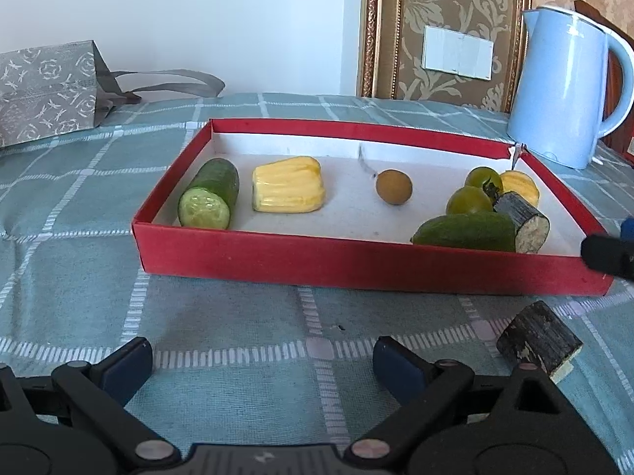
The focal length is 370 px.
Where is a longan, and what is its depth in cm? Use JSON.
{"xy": [394, 187], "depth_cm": 24.9}
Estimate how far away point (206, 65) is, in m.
0.656
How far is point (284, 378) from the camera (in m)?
0.149
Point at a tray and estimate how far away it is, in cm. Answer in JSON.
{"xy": [365, 265], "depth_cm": 17.7}
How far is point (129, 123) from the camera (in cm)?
42.5
